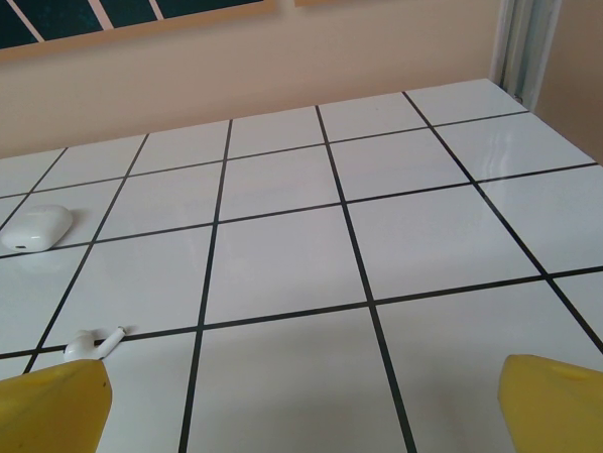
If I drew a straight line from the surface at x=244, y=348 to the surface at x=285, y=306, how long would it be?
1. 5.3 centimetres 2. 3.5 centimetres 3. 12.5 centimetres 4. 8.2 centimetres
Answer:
2.
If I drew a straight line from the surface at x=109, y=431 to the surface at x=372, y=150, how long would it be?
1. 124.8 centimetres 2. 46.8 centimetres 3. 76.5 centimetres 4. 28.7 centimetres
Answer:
4.
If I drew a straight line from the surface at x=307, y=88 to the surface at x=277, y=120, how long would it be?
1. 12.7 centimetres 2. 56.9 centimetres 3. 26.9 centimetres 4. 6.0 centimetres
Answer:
4.
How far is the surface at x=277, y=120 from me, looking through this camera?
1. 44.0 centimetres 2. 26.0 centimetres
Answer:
1.
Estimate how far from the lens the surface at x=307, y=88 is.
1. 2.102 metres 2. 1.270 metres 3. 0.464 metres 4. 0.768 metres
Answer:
3.
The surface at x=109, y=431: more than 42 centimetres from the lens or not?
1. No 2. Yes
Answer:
1.
